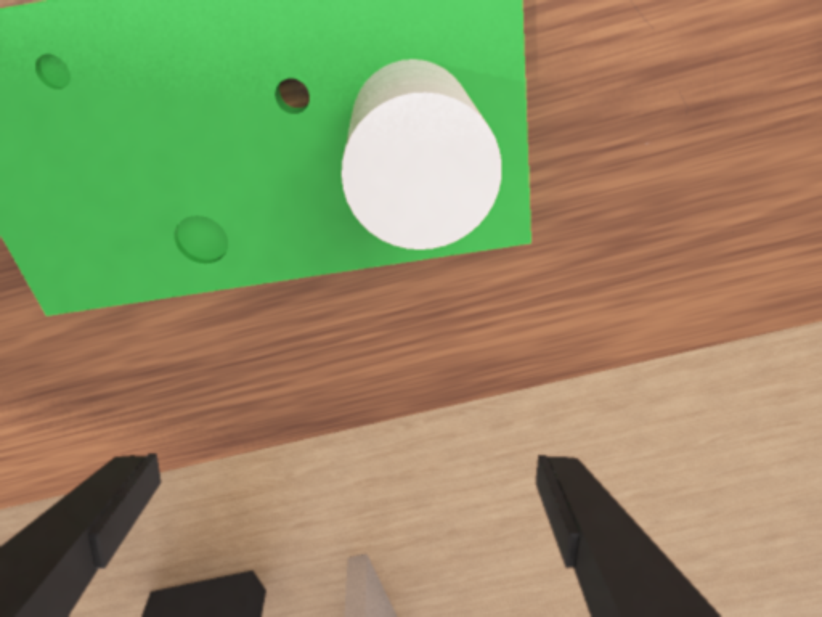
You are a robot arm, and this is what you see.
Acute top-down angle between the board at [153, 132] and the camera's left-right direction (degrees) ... 8°
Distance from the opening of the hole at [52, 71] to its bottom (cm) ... 0.4 cm
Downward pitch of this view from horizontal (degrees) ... 59°
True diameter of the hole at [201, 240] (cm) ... 2.1 cm
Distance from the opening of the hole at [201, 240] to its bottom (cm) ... 0.4 cm
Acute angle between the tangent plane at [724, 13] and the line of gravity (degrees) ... 90°
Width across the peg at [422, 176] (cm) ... 4.4 cm
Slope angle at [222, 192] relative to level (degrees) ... 0°
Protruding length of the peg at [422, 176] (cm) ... 6.0 cm
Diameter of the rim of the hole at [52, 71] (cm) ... 1.1 cm
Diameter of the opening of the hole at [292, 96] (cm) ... 1.2 cm
